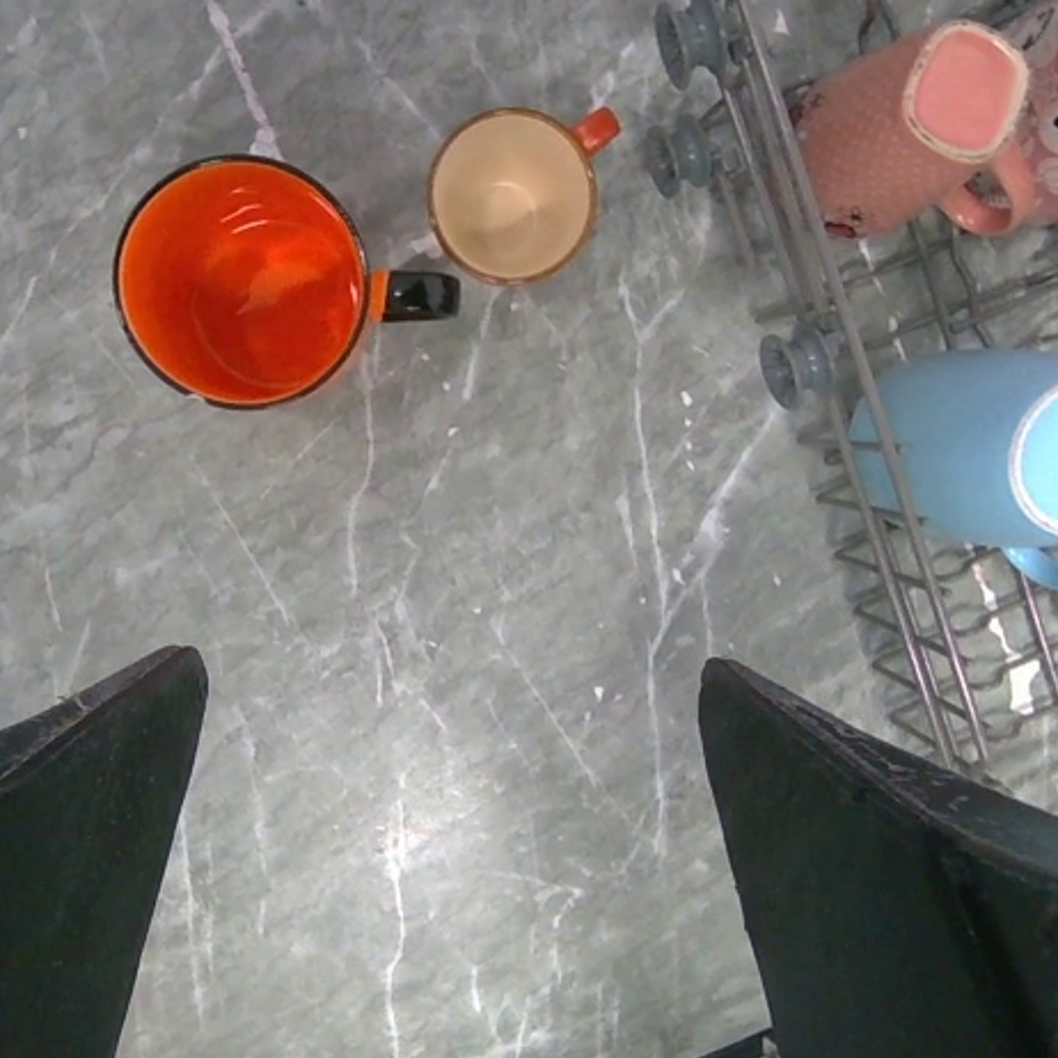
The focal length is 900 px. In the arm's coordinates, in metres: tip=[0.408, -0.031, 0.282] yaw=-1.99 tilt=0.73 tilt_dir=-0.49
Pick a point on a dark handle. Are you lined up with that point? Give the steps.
Dark handle: pixel (420, 296)
Spot straight below the gripper: (435, 511)
Error right in the picture ≈ -0.006 m
Error up in the picture ≈ 0.087 m
Picture right, in the arm's axes = (cos(yaw), sin(yaw)) = (cos(-1.99), sin(-1.99)) = (-0.407, -0.913)
Picture up, in the arm's axes = (-sin(yaw), cos(yaw)) = (0.913, -0.407)
Move = error right * picture right + error up * picture up = -0.006 * (-0.407, -0.913) + 0.087 * (0.913, -0.407) = (0.082, -0.030) m
Target = tip + move = (0.408, -0.031) + (0.082, -0.030) = (0.490, -0.061) m
Length of the move = sqrt(0.082^2 + (-0.030)^2) = 0.087 m
Lined up (within 0.02 m)? 0.087 >= 0.02, so no
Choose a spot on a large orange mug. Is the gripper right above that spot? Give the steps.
Large orange mug: pixel (246, 287)
Spot straight below the gripper: (435, 511)
Error right in the picture ≈ -0.082 m
Error up in the picture ≈ 0.100 m
Picture right, in the arm's axes = (cos(yaw), sin(yaw)) = (cos(-1.99), sin(-1.99)) = (-0.407, -0.913)
Picture up, in the arm's axes = (-sin(yaw), cos(yaw)) = (0.913, -0.407)
Move = error right * picture right + error up * picture up = -0.082 * (-0.407, -0.913) + 0.100 * (0.913, -0.407) = (0.125, 0.034) m
Target = tip + move = (0.408, -0.031) + (0.125, 0.034) = (0.533, 0.003) m
Length of the move = sqrt(0.125^2 + 0.034^2) = 0.130 m
Lined up (within 0.02 m)? 0.130 >= 0.02, so no
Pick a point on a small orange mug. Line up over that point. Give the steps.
Small orange mug: pixel (511, 184)
Spot straight below the gripper: (435, 511)
Error right in the picture ≈ 0.030 m
Error up in the picture ≈ 0.132 m
Picture right, in the arm's axes = (cos(yaw), sin(yaw)) = (cos(-1.99), sin(-1.99)) = (-0.407, -0.913)
Picture up, in the arm's axes = (-sin(yaw), cos(yaw)) = (0.913, -0.407)
Move = error right * picture right + error up * picture up = 0.030 * (-0.407, -0.913) + 0.132 * (0.913, -0.407) = (0.108, -0.081) m
Target = tip + move = (0.408, -0.031) + (0.108, -0.081) = (0.516, -0.112) m
Length of the move = sqrt(0.108^2 + (-0.081)^2) = 0.135 m
Lined up before the move (within 0.02 m)? 0.135 >= 0.02, so no
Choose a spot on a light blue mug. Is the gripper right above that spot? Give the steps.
Light blue mug: pixel (1036, 452)
Spot straight below the gripper: (435, 511)
Error right in the picture ≈ 0.207 m
Error up in the picture ≈ 0.030 m
Picture right, in the arm's axes = (cos(yaw), sin(yaw)) = (cos(-1.99), sin(-1.99)) = (-0.407, -0.913)
Picture up, in the arm's axes = (-sin(yaw), cos(yaw)) = (0.913, -0.407)
Move = error right * picture right + error up * picture up = 0.207 * (-0.407, -0.913) + 0.030 * (0.913, -0.407) = (-0.057, -0.201) m
Target = tip + move = (0.408, -0.031) + (-0.057, -0.201) = (0.351, -0.232) m
Length of the move = sqrt((-0.057)^2 + (-0.201)^2) = 0.209 m
Lined up (within 0.02 m)? 0.209 >= 0.02, so no
